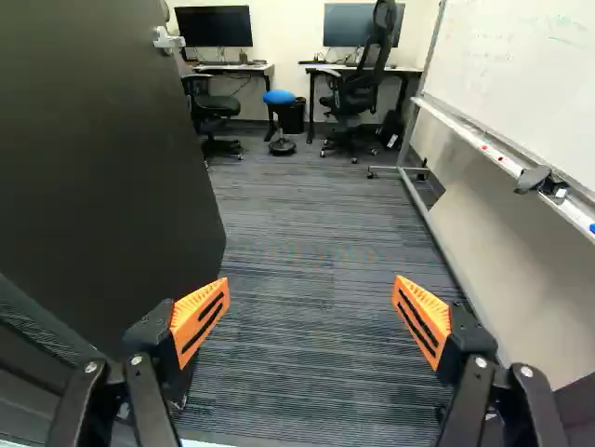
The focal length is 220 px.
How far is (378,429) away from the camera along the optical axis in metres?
0.777

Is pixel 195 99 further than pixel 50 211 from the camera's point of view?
Yes

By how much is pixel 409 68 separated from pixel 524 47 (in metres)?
2.105

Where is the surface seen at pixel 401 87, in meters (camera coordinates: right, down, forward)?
(1.173, -1.791, 2.713)

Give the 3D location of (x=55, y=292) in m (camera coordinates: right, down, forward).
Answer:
(-0.410, 0.098, 0.355)

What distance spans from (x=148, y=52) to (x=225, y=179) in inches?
59.31

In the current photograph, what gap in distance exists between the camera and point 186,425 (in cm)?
77.3

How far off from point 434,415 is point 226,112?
251.7 cm

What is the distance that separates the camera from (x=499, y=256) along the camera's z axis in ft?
3.286

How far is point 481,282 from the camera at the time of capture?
1.079 m

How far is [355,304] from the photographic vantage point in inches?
44.48

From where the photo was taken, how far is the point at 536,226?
2.779ft

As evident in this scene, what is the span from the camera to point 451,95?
1.266m

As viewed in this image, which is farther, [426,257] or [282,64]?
[282,64]

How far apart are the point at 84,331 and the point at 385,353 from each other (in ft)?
3.269

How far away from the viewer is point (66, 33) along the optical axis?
363 millimetres

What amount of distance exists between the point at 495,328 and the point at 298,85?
125.87 inches

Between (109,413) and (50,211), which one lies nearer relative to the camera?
(109,413)

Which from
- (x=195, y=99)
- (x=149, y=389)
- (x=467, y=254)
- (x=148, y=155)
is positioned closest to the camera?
(x=149, y=389)

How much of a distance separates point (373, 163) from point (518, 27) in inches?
61.89

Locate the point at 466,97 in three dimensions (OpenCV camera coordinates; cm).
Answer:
(82.8, -70.0, 113.2)

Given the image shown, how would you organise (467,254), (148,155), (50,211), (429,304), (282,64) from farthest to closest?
(282,64)
(467,254)
(148,155)
(50,211)
(429,304)

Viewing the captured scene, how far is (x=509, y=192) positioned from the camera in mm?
994
